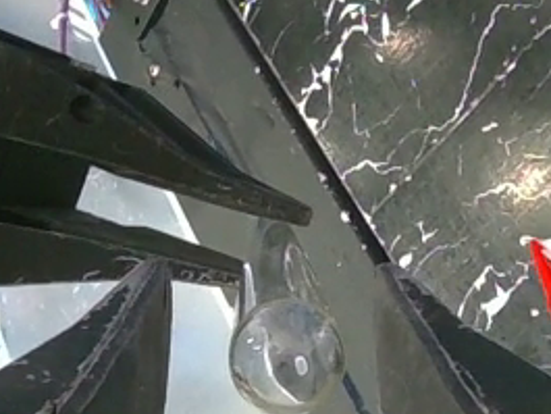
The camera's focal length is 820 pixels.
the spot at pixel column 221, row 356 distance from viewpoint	54.1 cm
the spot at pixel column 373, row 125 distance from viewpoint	43.3 cm
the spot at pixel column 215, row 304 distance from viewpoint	54.2 cm
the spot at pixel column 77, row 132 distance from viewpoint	21.8 cm
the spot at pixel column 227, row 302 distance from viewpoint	52.6 cm
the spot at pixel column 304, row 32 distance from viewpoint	46.8 cm
